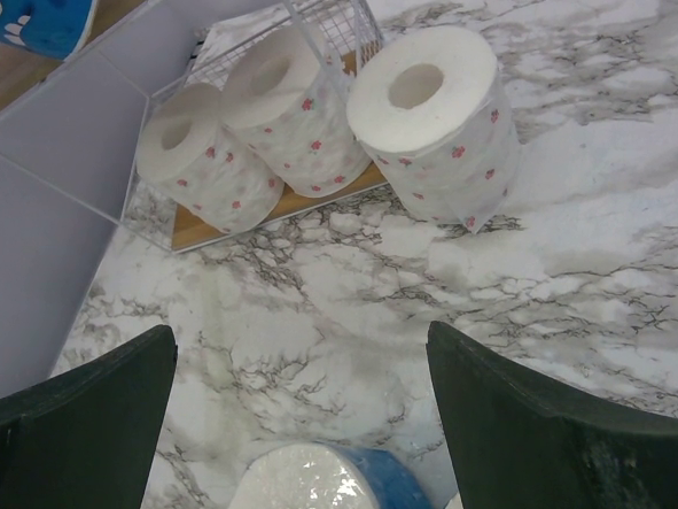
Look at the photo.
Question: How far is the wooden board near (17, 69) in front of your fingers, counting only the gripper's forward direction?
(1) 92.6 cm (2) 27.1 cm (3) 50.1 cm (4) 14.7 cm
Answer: 2

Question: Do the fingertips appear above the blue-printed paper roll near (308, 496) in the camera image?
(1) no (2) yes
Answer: 2

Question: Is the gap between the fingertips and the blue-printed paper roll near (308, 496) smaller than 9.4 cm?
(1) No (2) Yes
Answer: 1

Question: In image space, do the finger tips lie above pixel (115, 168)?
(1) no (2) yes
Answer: 1

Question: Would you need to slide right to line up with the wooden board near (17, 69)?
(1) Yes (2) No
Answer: 2

